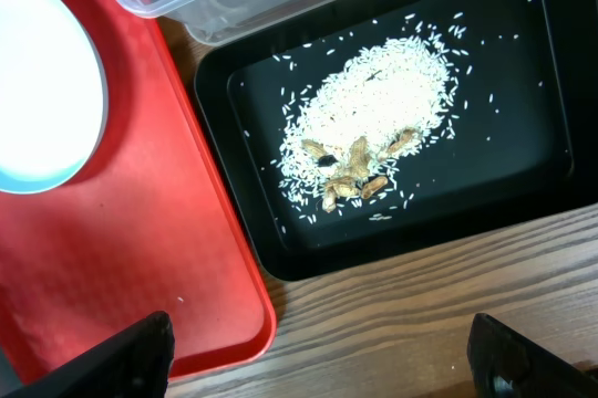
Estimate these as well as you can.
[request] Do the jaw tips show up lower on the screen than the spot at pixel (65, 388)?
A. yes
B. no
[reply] B
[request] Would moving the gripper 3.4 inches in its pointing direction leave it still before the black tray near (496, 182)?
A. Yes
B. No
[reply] A
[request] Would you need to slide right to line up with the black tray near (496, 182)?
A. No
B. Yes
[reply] B
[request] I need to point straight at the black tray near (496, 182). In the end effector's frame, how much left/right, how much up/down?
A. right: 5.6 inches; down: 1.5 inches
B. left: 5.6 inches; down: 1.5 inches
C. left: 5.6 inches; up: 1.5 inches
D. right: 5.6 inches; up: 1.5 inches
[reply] A
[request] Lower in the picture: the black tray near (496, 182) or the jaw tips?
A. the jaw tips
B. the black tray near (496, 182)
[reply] A
